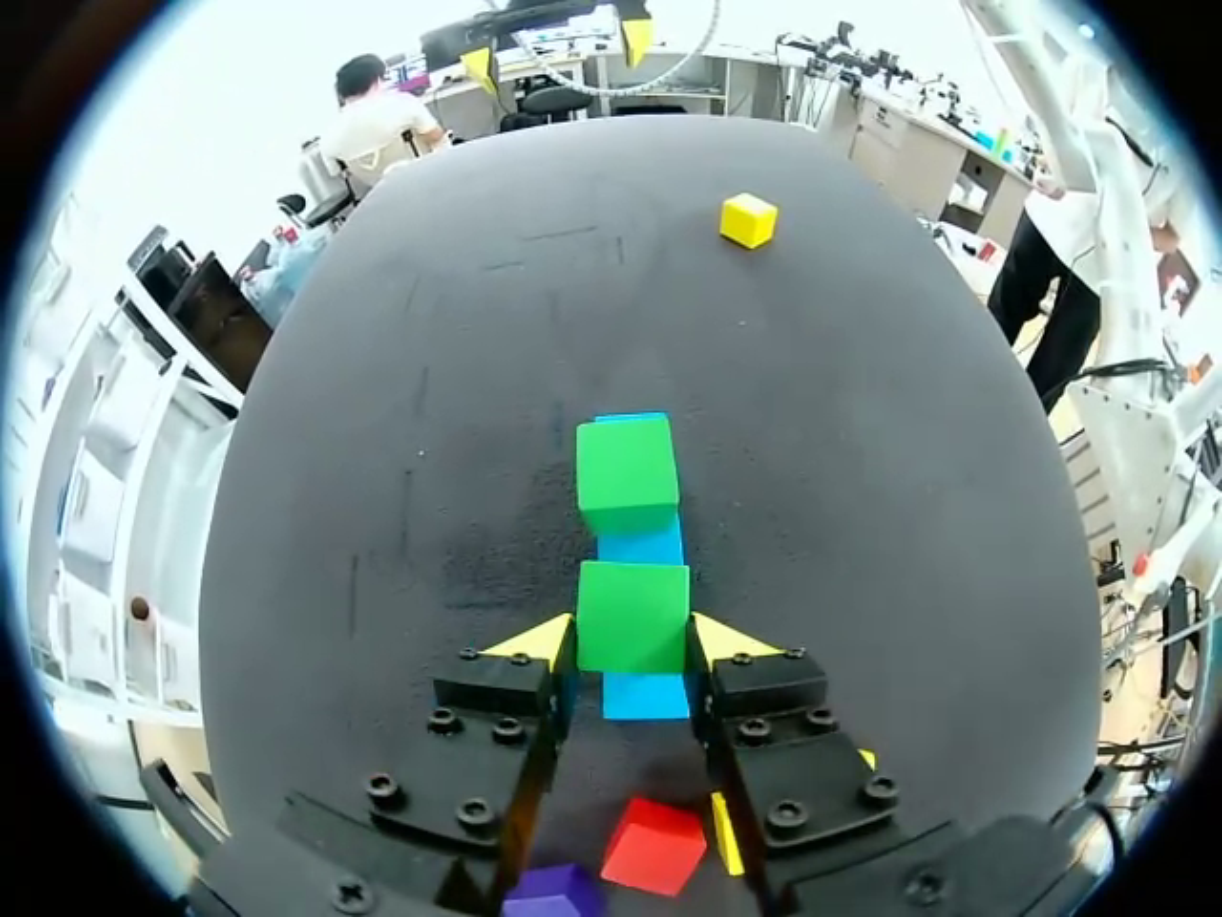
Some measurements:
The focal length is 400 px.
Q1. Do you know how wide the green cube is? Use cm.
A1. 3.2 cm

